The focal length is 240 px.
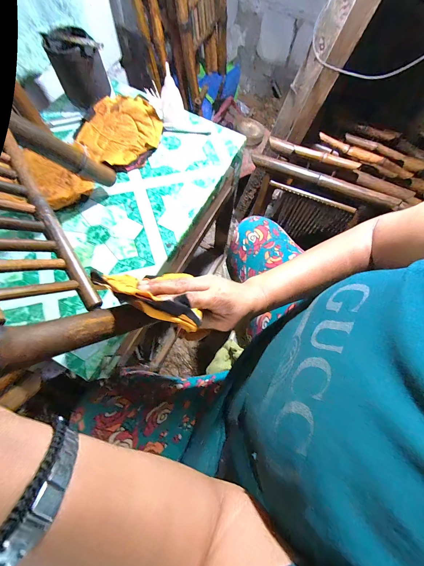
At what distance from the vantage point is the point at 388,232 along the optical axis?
0.298 m

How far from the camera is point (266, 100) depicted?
126.0 centimetres

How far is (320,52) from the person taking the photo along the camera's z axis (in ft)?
1.659

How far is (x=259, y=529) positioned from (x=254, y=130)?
3.442 feet

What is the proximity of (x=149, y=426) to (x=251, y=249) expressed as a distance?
1.228ft

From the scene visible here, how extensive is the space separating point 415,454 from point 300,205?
2.549 feet

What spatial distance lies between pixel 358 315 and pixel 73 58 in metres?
0.623

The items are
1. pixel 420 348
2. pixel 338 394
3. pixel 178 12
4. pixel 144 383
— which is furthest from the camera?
pixel 178 12

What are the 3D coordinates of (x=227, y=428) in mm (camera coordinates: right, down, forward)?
(25, 231, 381)

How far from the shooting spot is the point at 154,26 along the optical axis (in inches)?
24.85

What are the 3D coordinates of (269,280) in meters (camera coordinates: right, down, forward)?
(0.084, -0.004, 0.349)

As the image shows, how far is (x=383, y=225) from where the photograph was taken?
1.040ft

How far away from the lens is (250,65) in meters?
1.260

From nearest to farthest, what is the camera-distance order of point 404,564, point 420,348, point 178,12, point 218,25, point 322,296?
point 404,564 < point 420,348 < point 322,296 < point 178,12 < point 218,25

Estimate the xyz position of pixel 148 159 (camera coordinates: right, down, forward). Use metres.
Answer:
(-0.125, -0.245, 0.477)

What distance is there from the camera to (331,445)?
0.158 meters

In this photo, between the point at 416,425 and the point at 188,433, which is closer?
the point at 416,425

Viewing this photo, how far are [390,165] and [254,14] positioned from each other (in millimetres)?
1169

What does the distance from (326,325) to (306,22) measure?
1.615 m

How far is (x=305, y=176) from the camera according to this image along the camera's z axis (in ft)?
2.006

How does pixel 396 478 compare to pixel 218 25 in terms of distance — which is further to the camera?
pixel 218 25

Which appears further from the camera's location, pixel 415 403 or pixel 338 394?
pixel 338 394

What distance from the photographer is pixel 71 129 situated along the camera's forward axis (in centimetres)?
50.0
